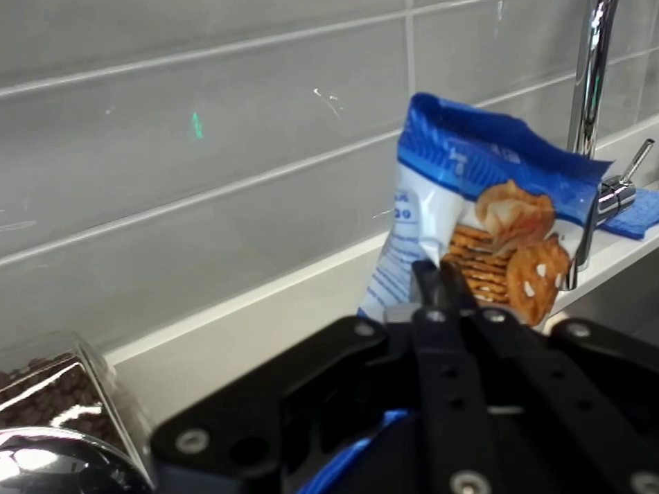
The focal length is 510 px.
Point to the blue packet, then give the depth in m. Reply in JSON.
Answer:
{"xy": [496, 219], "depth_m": 0.168}

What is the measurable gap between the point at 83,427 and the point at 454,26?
0.451 m

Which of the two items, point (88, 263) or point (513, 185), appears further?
point (88, 263)

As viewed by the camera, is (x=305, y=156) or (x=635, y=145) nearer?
(x=305, y=156)

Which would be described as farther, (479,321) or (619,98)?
(619,98)

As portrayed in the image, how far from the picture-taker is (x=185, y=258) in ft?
1.402

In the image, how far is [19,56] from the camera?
0.318 m

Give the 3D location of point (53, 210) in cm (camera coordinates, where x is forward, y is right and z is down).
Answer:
(36.2, -19.4, -2.5)

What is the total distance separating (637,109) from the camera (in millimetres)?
726

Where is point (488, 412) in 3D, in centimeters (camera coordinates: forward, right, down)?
(8.7, 2.7, 2.8)

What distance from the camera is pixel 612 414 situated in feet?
0.276

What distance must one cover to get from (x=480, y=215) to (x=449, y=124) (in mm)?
31

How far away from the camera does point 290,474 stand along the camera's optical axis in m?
0.090

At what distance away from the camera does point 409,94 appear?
19.17 inches

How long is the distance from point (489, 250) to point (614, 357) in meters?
0.066

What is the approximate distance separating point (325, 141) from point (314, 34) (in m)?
0.090

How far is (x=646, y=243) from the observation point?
654mm

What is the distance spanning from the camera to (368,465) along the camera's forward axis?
0.083 m
